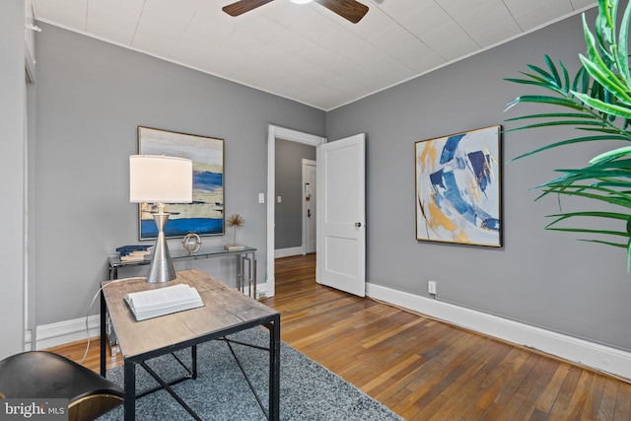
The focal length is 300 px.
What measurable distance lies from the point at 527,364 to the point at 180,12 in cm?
355

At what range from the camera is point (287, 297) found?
3541 millimetres

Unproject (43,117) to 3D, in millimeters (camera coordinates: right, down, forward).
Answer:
(-2083, -711, 2273)

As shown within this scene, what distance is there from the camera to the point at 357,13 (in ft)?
5.81

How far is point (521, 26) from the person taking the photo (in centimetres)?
229

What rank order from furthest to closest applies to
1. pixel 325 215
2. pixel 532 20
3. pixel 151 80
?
pixel 325 215, pixel 151 80, pixel 532 20

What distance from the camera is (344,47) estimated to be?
261 cm

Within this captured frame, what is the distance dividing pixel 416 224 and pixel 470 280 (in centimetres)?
73

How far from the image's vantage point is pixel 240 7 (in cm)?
171

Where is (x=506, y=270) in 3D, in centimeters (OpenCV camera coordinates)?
(160, 51, 249)

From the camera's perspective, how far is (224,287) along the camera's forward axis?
1649mm

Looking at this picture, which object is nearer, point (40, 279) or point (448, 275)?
point (40, 279)

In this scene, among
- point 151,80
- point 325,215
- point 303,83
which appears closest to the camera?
point 151,80

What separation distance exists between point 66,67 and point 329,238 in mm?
3103

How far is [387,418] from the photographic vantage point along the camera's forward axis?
1.54 m

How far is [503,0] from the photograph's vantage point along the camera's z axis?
202 centimetres

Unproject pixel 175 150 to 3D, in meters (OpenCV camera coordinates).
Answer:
(-1.36, -0.58, 2.87)

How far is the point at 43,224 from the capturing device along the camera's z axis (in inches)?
89.9

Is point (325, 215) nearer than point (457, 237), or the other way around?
point (457, 237)

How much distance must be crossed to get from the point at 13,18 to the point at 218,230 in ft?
7.00

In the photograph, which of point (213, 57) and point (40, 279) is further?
point (213, 57)

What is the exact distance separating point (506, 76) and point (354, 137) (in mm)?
1599

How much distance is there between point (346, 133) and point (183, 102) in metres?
1.97
